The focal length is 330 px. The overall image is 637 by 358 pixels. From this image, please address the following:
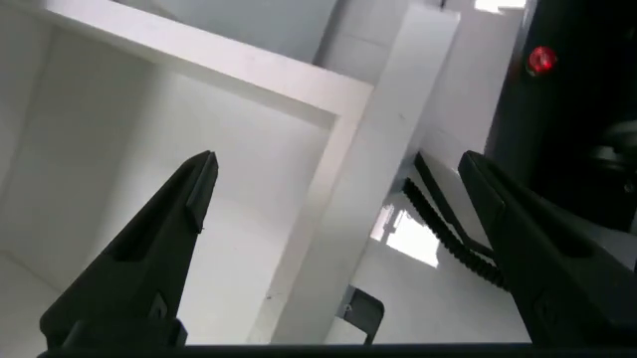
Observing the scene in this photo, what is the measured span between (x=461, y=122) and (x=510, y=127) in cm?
5.2

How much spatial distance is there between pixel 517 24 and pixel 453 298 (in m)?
0.426

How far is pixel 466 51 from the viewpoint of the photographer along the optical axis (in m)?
0.389

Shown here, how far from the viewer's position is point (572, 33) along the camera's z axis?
0.346 metres

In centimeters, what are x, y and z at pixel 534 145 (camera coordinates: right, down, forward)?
(24.5, -4.4, 36.3)

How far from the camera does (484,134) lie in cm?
38.3

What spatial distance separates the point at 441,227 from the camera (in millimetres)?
441

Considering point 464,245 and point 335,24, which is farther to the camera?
point 335,24

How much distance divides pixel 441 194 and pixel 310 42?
0.297 meters

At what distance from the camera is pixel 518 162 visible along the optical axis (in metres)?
0.370

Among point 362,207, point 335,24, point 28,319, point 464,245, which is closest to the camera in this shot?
point 362,207

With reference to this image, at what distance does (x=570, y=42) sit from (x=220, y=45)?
37.9cm

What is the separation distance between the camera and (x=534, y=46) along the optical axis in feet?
1.181

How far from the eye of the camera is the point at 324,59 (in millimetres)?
619

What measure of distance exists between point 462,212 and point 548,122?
0.449 ft

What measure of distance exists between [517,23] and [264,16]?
11.39 inches

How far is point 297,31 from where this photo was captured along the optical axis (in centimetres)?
45.1

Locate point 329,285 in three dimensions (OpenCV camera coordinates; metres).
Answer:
(0.006, 0.042, 0.137)

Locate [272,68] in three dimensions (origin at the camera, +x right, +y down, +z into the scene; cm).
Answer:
(-2.1, -5.6, 15.6)

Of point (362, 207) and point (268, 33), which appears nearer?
point (362, 207)

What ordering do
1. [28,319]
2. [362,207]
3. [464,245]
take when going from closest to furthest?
[362,207] → [28,319] → [464,245]

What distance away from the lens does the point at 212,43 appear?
163 mm

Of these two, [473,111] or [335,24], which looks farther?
[335,24]
